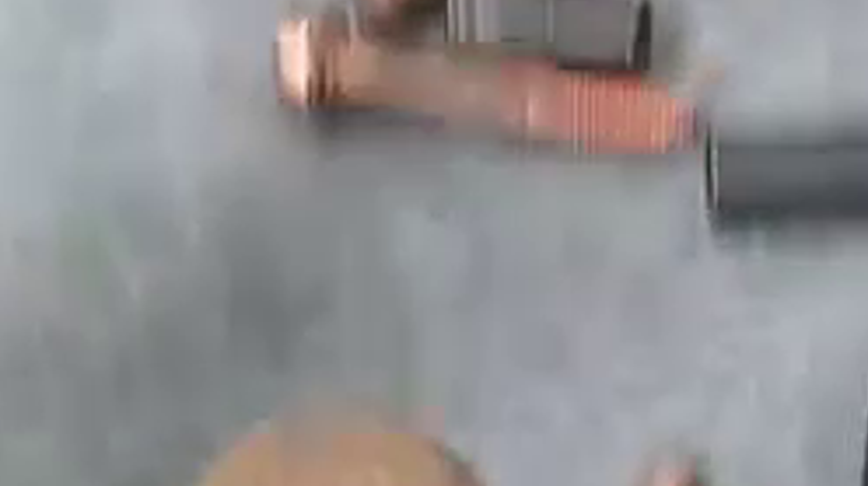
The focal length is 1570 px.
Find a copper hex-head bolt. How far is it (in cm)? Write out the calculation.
Pixel: (330, 61)
Edge pixels: (278, 56), (697, 117)
Span in pixels = √((697 − 278)² + (117 − 56)²) = 423 px
Physical span ≈ 7.8 cm
Depth = focal length × physical span ÷ span in pixels = 1570 × 7.8 ÷ 423 = 29.0 cm
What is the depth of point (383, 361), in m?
0.276
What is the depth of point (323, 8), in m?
0.319
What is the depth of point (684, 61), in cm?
29.7
